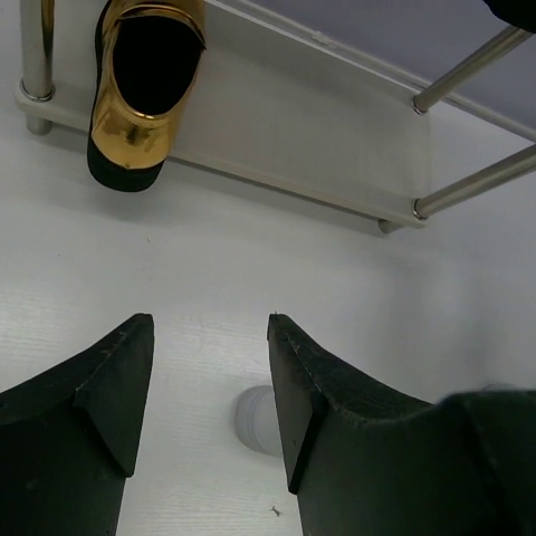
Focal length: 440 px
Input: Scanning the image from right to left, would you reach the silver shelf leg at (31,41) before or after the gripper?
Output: after
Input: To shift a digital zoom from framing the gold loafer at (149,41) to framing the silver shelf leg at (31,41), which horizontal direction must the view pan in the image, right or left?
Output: left
